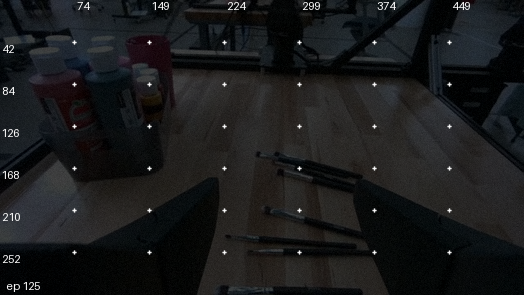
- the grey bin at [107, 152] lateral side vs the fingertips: Left.
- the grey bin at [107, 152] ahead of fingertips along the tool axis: 21.9 cm.
